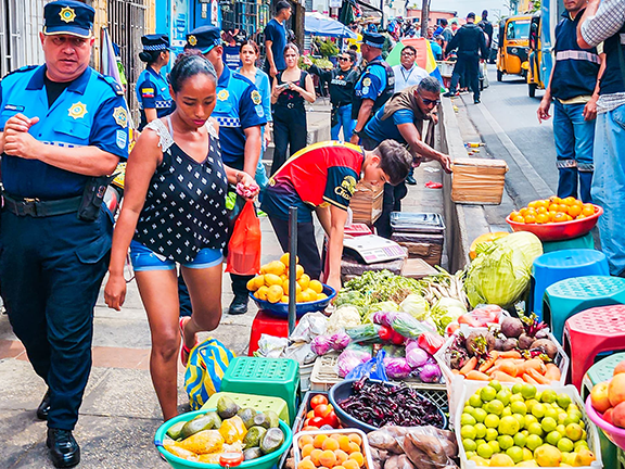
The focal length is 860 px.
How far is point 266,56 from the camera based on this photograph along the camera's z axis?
1582cm

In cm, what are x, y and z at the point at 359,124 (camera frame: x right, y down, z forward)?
(57, -134, 1052)

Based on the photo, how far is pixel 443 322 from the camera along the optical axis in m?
5.30

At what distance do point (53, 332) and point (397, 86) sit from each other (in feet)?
26.0

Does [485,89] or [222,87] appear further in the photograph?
[485,89]

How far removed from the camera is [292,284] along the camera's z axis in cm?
557

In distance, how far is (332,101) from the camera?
1363 cm

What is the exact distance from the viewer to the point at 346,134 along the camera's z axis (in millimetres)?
13310

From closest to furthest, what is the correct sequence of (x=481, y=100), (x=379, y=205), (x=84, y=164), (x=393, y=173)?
1. (x=84, y=164)
2. (x=393, y=173)
3. (x=379, y=205)
4. (x=481, y=100)

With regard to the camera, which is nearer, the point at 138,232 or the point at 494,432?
the point at 494,432

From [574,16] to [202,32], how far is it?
3407 millimetres

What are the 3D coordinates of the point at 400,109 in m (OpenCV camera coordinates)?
(0.89, -1.26, 8.75)

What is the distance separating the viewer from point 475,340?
174 inches

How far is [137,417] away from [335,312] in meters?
1.39

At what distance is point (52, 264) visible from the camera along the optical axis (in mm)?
4464

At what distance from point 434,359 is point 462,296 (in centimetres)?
134

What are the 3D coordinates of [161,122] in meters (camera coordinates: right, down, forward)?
(-0.81, -0.60, 4.63)

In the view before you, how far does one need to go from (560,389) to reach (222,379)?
1.66 metres

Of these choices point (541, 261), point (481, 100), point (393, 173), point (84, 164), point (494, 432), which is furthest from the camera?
point (481, 100)

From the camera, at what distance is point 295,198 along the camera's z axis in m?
6.22

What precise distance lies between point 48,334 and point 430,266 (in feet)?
13.6

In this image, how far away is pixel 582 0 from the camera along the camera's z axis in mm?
7780

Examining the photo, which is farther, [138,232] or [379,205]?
[379,205]
